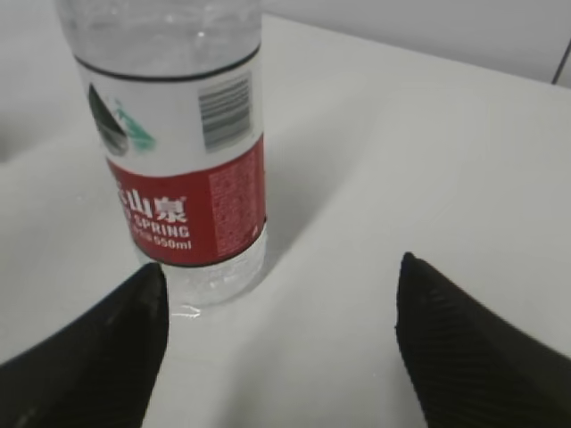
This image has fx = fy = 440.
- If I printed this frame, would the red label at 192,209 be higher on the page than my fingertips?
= yes
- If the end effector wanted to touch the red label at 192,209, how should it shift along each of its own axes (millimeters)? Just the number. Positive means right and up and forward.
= (-33, 1, 50)
